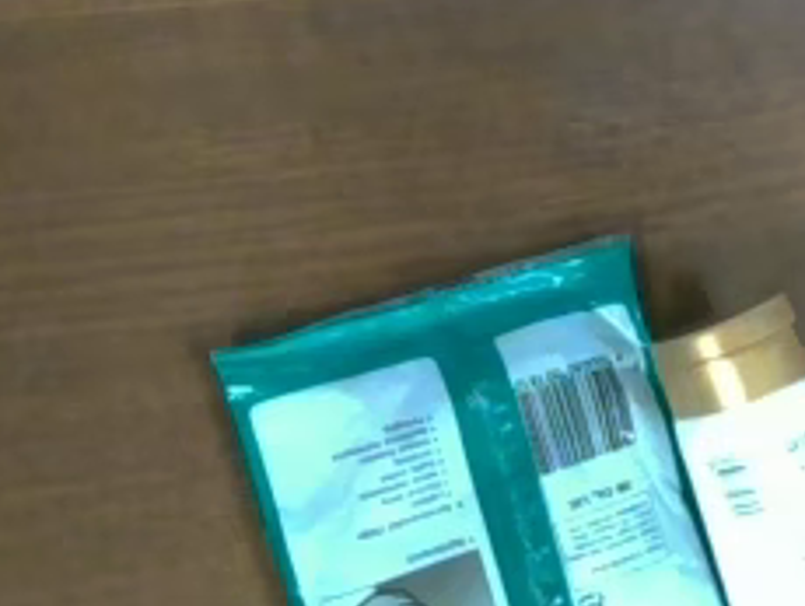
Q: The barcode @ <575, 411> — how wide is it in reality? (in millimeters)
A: about 35 millimeters
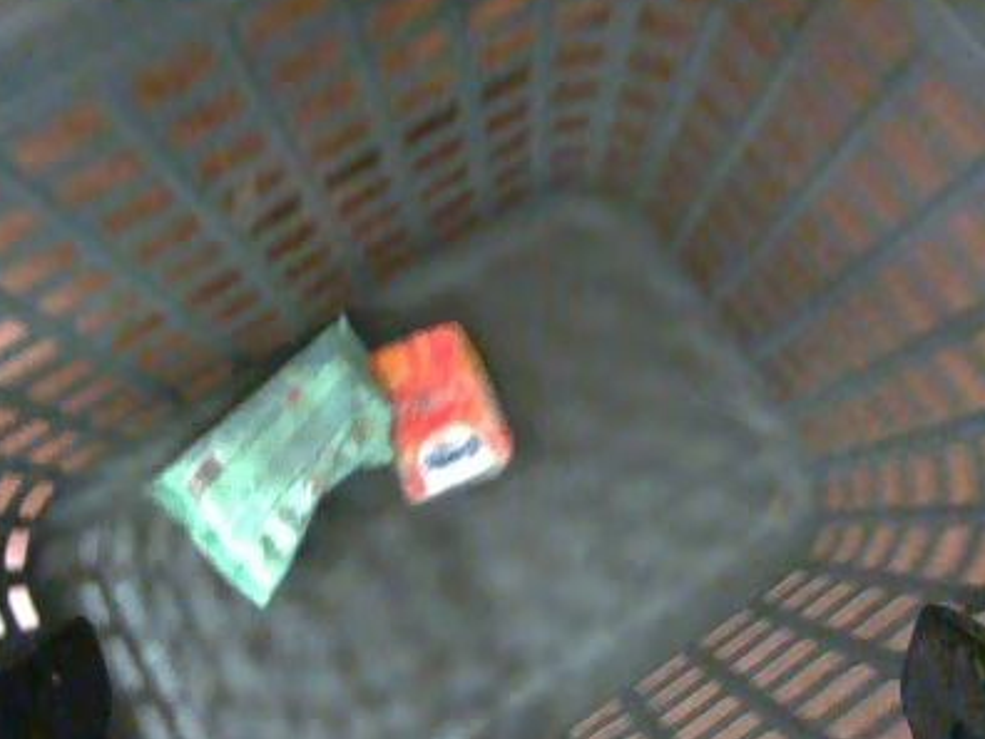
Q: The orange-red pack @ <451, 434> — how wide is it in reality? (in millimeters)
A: about 51 millimeters
